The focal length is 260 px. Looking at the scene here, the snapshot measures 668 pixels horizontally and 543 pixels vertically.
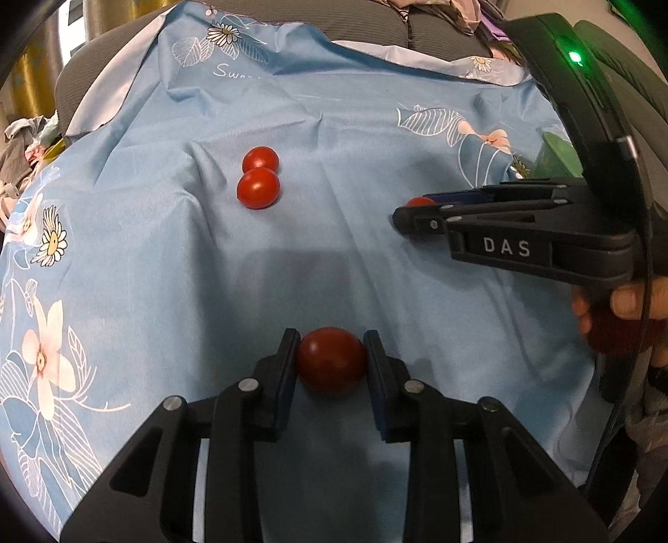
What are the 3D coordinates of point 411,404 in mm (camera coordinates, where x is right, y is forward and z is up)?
(24, 70, -41)

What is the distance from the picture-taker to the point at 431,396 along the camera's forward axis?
0.069m

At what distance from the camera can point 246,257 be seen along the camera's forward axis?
0.478 ft

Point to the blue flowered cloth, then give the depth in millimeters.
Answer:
[334, 125], 199 millimeters

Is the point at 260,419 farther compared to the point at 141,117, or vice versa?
the point at 141,117

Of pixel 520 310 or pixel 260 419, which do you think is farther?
pixel 520 310

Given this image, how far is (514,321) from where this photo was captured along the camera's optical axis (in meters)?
0.142

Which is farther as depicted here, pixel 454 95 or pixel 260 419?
pixel 454 95

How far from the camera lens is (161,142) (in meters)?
0.152

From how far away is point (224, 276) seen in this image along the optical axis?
135 millimetres

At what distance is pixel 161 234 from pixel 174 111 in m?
0.246

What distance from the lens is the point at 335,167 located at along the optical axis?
199 millimetres

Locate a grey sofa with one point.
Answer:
(417, 33)

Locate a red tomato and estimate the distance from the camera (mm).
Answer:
[331,360], 96 mm

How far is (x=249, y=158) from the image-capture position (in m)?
0.168

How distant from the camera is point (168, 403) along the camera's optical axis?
6.0 cm

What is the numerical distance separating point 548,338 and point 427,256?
0.114 metres

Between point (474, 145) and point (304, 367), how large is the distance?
0.260 meters

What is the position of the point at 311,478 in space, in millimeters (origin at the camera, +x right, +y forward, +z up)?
(-11, 88, -93)

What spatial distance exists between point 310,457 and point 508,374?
0.405ft
